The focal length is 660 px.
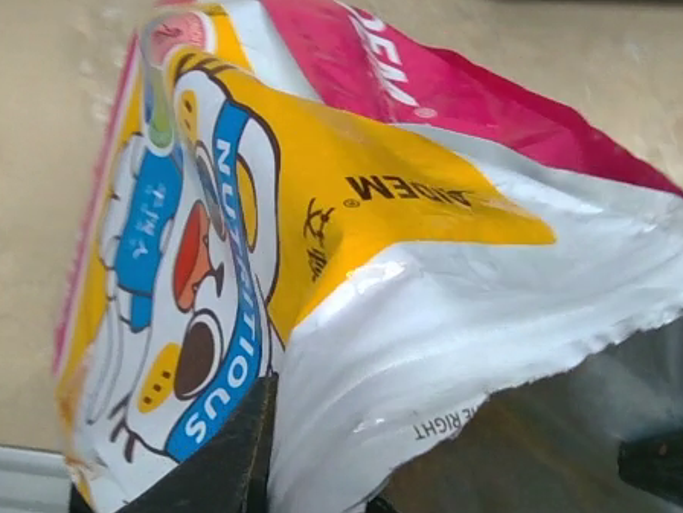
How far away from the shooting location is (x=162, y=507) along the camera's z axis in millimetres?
77

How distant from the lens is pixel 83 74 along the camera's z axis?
0.447m

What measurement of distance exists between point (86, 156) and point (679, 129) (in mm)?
417

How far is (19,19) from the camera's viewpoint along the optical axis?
0.440 metres

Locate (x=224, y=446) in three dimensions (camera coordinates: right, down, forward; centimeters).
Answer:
(-1.8, 2.9, 10.0)

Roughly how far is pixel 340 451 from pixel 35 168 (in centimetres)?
42.7

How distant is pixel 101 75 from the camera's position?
44.7 cm

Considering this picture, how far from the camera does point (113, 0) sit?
44.2 centimetres

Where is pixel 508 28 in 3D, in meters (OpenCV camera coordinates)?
(0.114, -0.155, 0.456)

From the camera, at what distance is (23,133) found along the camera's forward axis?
450 millimetres

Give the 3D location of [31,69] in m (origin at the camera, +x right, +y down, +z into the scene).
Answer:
(-0.213, -0.128, 0.445)

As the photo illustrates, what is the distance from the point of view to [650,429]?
7.73 inches

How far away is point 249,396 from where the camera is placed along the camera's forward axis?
129 mm

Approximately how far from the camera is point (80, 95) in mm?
448

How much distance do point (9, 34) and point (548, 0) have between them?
36.7 centimetres
